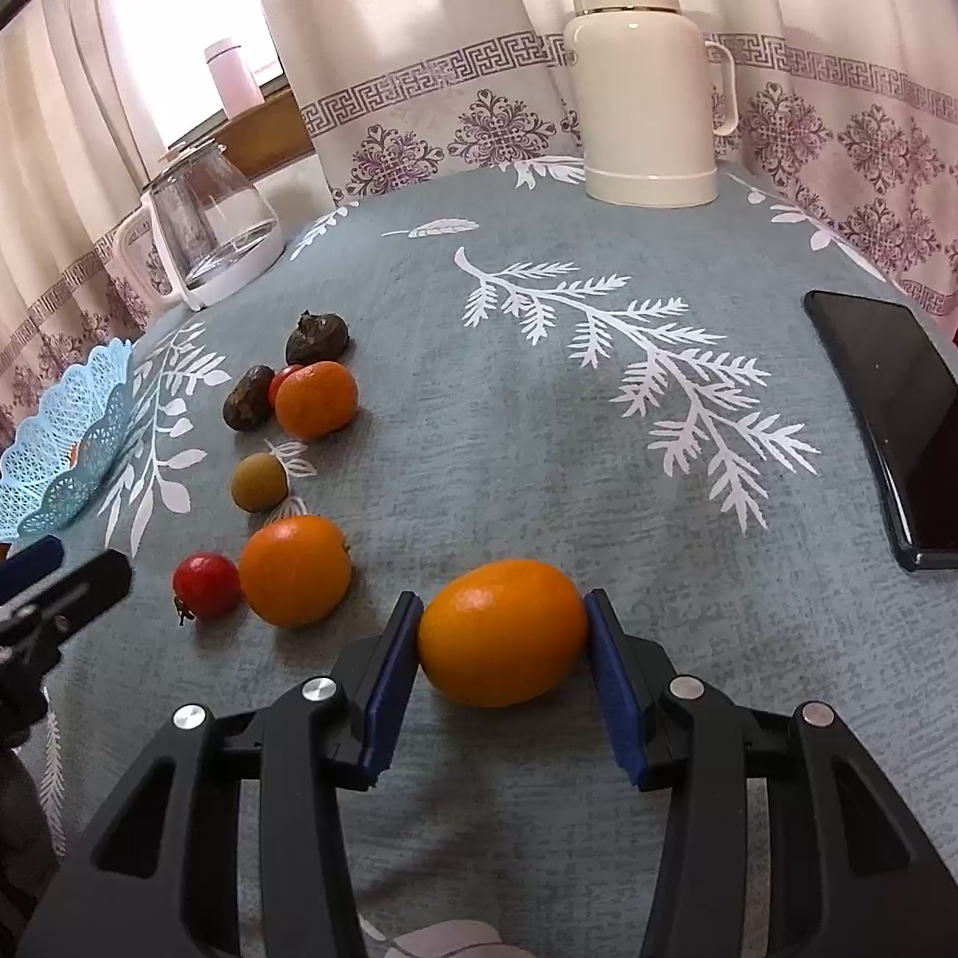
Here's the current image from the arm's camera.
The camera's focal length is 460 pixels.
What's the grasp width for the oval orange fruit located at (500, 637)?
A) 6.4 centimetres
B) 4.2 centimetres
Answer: B
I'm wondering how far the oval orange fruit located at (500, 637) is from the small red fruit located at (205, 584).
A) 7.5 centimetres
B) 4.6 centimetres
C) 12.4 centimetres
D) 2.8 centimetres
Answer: C
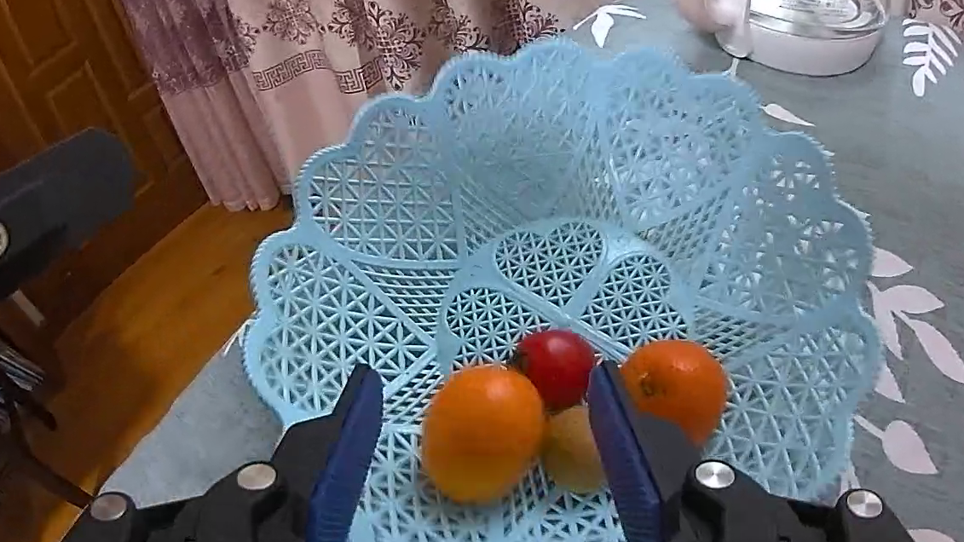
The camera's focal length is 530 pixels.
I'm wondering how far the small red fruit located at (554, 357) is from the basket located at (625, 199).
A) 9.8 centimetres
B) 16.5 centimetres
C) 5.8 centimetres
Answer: A
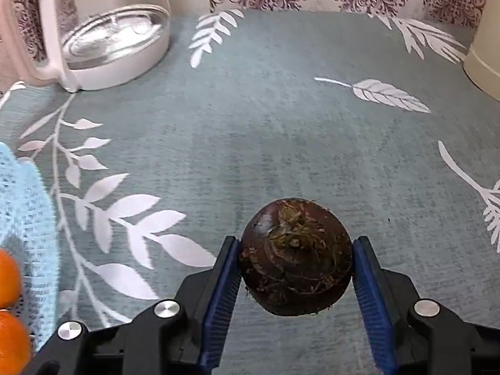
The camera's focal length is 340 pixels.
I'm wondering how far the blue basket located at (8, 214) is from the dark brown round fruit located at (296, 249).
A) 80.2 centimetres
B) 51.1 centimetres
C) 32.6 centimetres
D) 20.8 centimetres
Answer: D
